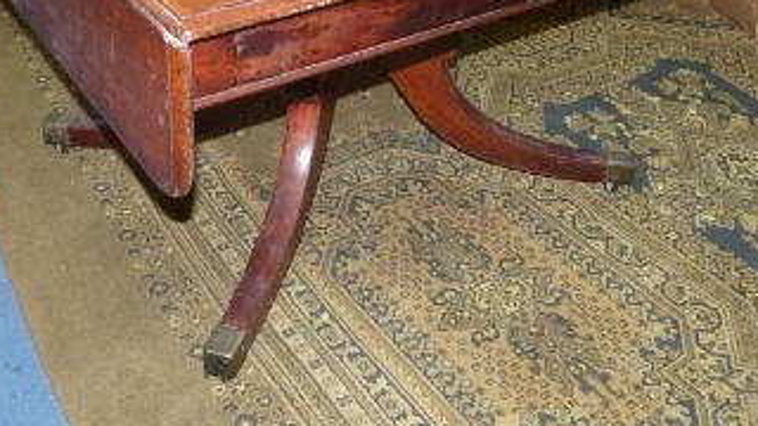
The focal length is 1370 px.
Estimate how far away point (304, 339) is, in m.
2.235
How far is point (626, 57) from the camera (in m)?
3.123
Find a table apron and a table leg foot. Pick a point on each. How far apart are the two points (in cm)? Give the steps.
Table apron: at (467, 1), depth ≈ 184.6 cm
Table leg foot: at (275, 230), depth ≈ 227.6 cm
Difference in the image plane ≈ 45.9 cm
Depth difference = 227.6 − 184.6 = 43.0 cm
Straight-line distance = √(difference in the image plane² + depth difference²) = √(45.9² + 43.0²) = 62.9 cm
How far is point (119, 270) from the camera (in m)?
2.356
